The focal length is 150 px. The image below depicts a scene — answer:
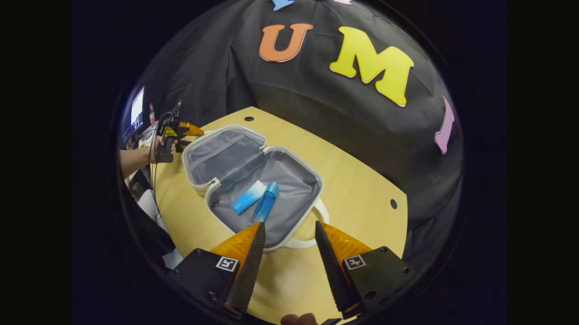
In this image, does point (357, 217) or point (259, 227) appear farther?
point (357, 217)

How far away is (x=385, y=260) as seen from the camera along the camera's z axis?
0.201 feet

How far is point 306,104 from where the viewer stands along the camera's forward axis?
2.063 ft

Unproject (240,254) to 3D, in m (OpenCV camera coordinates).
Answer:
(-0.033, 0.063, 0.088)

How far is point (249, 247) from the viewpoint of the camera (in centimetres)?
9.9

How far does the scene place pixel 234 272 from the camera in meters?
0.061

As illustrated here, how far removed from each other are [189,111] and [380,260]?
1183mm

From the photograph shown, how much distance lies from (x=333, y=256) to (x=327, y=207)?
1.132 ft

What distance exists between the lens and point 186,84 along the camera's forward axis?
0.609m

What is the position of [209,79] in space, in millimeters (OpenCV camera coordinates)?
(-443, -632, 590)

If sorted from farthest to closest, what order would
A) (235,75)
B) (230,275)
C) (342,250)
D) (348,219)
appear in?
(235,75), (348,219), (342,250), (230,275)

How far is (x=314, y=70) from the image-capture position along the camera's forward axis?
0.488 meters

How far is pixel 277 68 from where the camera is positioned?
50.9 cm

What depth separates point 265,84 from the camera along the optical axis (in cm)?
58.7

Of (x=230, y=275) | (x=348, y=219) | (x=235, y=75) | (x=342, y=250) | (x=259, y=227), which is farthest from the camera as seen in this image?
(x=235, y=75)

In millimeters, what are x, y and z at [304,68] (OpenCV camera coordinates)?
(78, -540, 490)

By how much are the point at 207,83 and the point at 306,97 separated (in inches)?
23.03

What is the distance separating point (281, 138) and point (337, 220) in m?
0.410

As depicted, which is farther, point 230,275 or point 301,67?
point 301,67

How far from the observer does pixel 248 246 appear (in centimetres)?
10.0

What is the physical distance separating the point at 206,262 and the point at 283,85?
29.40 inches

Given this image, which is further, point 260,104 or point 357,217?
point 260,104

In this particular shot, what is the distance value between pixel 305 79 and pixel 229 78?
0.399 meters
